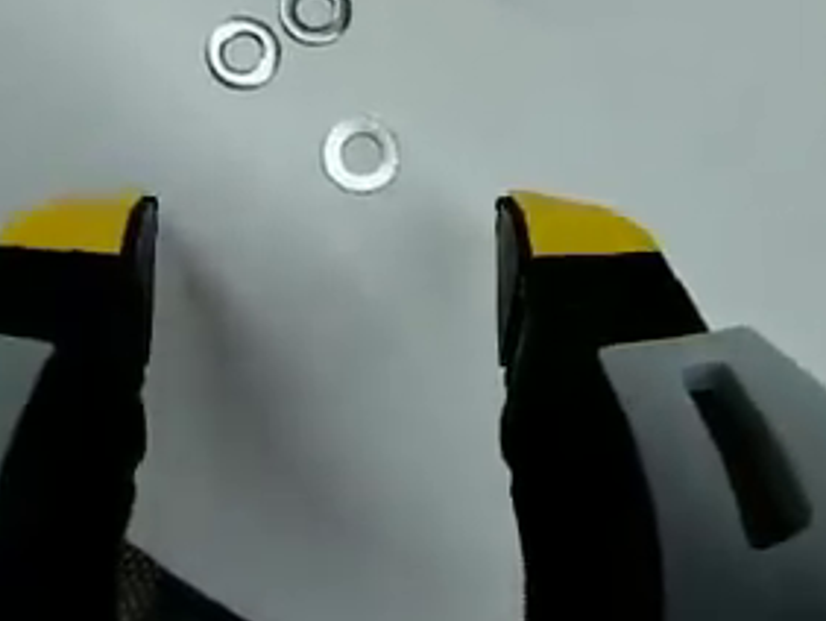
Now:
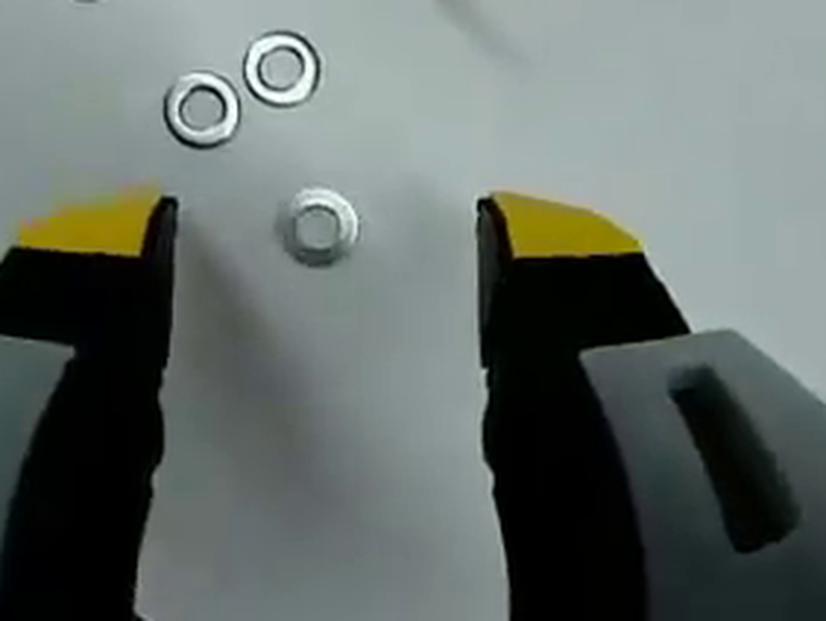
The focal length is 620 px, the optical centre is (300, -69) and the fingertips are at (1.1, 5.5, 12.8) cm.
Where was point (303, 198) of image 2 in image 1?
[344, 129]
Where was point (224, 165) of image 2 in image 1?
[266, 105]
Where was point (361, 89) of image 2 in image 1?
[387, 27]
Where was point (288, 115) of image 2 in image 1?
[323, 54]
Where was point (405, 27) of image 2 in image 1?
out of view
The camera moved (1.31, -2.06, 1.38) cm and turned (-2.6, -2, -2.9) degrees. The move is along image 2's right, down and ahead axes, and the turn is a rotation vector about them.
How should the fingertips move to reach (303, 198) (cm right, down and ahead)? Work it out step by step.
In image 1: (344, 129)
Lens distortion: too large to triangulate
Depth by eye ≈ 14.1 cm
Right of the camera ≈ 0.1 cm
Down from the camera ≈ 6.5 cm
From the fingertips = (right, down, depth) - fingertips = (0.1, 6.5, 14.1) - (1.1, 5.5, 12.8) = (-1.0, 1.0, 1.3) cm
Is that point where the fingertips would close? maybe
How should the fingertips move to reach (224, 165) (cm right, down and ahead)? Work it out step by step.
In image 1: (266, 105)
Lens distortion: too large to triangulate
Depth by eye ≈ 14.5 cm
Right of the camera ≈ -1.9 cm
Down from the camera ≈ 5.8 cm
From the fingertips = (right, down, depth) - fingertips = (-1.9, 5.8, 14.5) - (1.1, 5.5, 12.8) = (-3.0, 0.3, 1.7) cm
Is that point where the fingertips would close? no
